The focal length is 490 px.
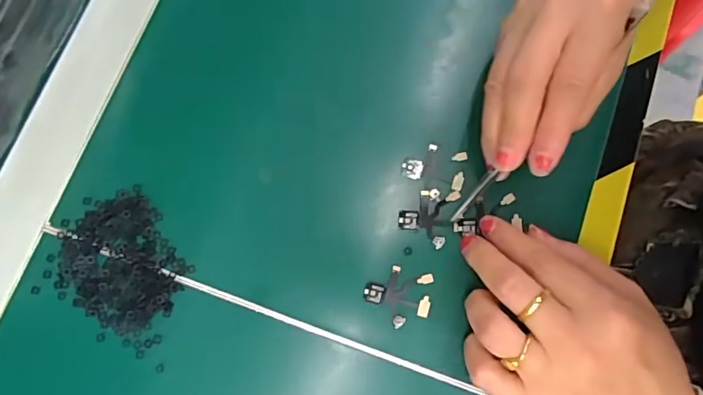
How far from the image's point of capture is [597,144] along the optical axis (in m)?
0.28

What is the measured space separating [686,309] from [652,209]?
0.291 ft

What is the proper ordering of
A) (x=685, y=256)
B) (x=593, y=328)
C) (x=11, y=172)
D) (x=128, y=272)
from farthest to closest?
(x=685, y=256), (x=11, y=172), (x=128, y=272), (x=593, y=328)

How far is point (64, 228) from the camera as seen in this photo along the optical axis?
10.76 inches

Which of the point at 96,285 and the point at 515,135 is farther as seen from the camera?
the point at 96,285

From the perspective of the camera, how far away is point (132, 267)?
262mm

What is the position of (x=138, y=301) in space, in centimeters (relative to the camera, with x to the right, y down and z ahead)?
(-11.3, 5.5, 25.8)

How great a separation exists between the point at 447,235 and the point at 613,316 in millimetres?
89

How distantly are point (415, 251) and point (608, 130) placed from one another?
0.432 feet

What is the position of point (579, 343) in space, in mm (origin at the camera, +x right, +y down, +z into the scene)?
(99, 63, 211)

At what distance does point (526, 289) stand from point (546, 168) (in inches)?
2.29

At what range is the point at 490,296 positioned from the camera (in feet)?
0.76

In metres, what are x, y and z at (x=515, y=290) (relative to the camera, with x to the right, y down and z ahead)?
(0.074, 0.042, 0.221)

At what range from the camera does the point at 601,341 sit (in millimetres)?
210

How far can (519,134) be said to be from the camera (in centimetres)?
23.1

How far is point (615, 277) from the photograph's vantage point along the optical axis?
238mm

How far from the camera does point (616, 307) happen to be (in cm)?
21.3

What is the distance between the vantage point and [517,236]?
0.25 m

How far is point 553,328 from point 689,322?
0.526ft

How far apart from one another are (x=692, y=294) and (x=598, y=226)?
10.8cm

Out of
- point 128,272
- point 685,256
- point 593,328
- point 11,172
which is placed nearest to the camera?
point 593,328

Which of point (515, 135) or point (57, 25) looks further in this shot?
point (57, 25)

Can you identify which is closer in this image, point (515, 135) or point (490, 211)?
point (515, 135)
